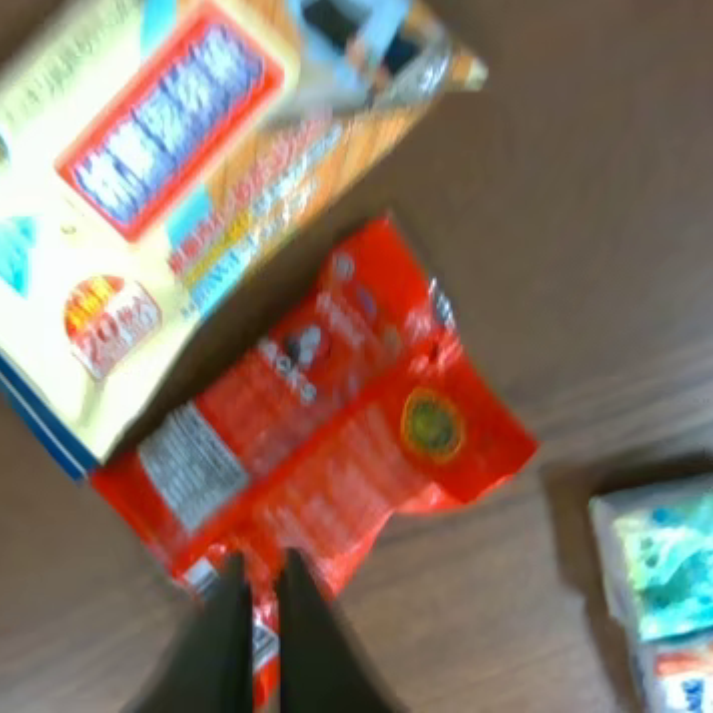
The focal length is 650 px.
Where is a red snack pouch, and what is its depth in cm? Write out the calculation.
Location: (351, 431)
Endpoints: (180, 582), (455, 334)
Span in the image = sqrt((455 - 180)^2 + (582 - 334)^2) = 370 px
Real span ≈ 14.5 cm
Depth = focal length * real span / span in the image = 650 * 14.5 / 370 = 25.5 cm
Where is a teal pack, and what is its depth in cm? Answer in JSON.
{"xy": [705, 539], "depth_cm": 24.7}
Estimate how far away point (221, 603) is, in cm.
7.5
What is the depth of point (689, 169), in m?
0.27
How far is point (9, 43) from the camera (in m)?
0.27
